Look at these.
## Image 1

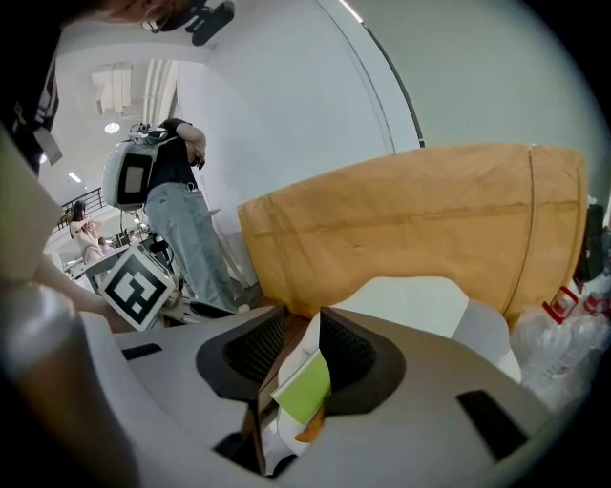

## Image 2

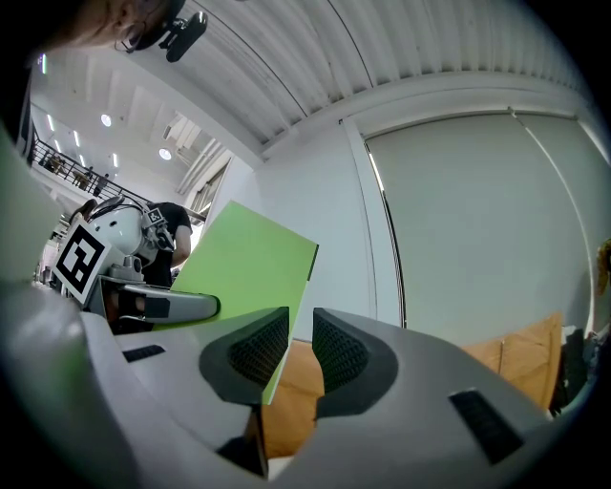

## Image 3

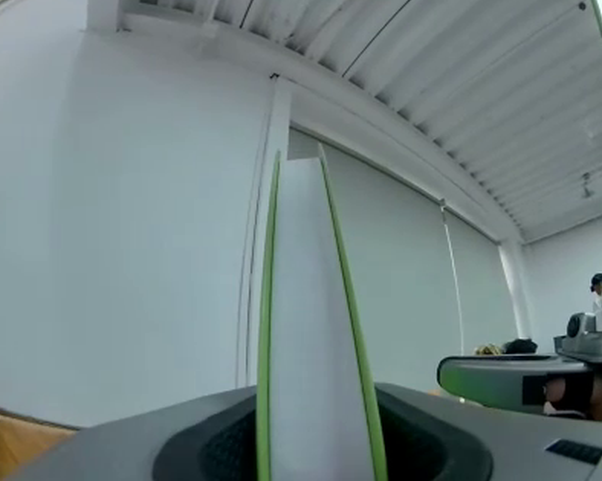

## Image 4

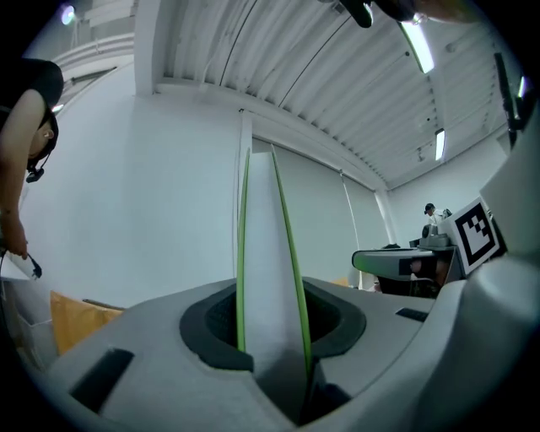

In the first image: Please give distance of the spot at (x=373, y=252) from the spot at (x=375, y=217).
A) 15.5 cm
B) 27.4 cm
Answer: A) 15.5 cm
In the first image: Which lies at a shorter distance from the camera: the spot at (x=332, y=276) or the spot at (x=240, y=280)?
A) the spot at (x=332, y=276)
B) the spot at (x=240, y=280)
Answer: A) the spot at (x=332, y=276)
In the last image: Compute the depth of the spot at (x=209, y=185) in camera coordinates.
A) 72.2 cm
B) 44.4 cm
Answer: A) 72.2 cm
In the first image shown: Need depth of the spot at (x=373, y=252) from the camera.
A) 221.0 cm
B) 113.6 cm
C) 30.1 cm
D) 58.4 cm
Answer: D) 58.4 cm
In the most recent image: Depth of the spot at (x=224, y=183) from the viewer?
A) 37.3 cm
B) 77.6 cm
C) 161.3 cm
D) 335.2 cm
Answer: B) 77.6 cm
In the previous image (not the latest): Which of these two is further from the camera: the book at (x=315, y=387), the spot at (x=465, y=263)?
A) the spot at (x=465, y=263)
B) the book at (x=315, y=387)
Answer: A) the spot at (x=465, y=263)
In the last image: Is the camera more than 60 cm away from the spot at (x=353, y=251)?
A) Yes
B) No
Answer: A) Yes
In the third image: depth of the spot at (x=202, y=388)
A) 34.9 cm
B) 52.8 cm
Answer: B) 52.8 cm
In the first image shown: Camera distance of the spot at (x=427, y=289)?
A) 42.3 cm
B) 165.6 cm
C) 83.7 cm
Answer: A) 42.3 cm
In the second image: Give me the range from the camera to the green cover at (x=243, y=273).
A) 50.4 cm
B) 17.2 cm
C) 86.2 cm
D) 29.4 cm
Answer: B) 17.2 cm
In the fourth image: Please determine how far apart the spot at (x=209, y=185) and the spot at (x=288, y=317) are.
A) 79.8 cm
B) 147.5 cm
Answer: A) 79.8 cm
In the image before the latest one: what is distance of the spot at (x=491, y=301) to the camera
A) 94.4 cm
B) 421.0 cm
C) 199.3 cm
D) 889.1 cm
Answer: C) 199.3 cm
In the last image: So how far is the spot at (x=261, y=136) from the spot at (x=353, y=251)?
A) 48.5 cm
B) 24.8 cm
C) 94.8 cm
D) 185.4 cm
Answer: D) 185.4 cm
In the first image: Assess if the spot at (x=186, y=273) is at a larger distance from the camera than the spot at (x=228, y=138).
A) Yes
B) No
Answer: B) No
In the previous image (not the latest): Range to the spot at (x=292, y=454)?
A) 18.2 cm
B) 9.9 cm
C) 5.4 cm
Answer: C) 5.4 cm
